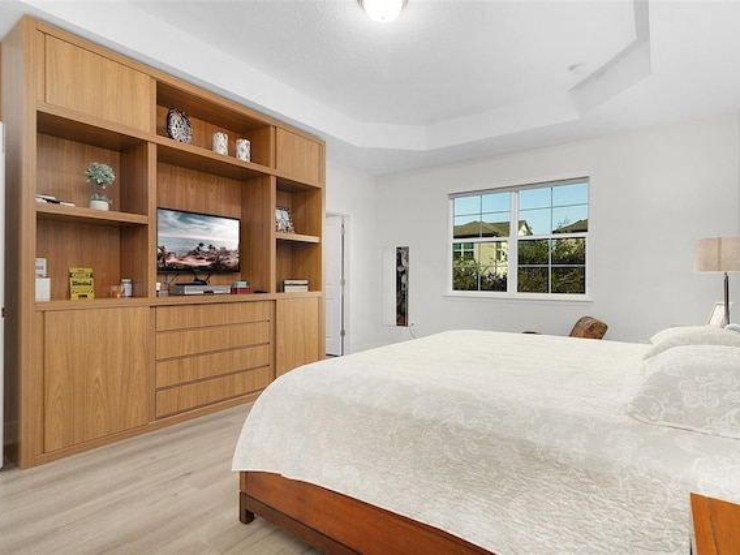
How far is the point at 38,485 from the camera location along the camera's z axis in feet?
7.72

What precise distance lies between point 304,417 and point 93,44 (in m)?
2.82

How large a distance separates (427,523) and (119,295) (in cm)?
276

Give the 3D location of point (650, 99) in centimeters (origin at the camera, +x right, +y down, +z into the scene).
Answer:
(237, -150, 352)

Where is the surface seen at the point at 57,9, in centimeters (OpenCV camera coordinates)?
(-184, -158, 262)

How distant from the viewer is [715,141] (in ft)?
12.6

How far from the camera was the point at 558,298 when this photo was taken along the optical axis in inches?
185

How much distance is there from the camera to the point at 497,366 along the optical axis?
198cm

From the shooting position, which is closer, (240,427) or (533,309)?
(240,427)

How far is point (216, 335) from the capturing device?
11.8 ft

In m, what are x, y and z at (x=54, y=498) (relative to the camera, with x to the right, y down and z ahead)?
(-1.57, 1.10, 2.21)

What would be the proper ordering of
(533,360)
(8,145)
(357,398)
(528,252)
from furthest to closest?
(528,252), (8,145), (533,360), (357,398)

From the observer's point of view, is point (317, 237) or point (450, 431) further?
point (317, 237)

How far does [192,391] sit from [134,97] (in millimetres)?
2205

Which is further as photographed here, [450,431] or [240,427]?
[240,427]

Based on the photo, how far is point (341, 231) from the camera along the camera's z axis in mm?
5917

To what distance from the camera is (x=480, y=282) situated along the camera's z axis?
5424mm

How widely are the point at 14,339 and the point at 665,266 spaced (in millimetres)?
5232

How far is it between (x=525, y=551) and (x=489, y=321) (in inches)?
166

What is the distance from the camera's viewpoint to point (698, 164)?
12.9ft

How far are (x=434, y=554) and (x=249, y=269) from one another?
131 inches

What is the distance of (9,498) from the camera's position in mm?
2215

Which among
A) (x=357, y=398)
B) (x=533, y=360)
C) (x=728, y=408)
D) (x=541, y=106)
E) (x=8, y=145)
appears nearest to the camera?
(x=728, y=408)
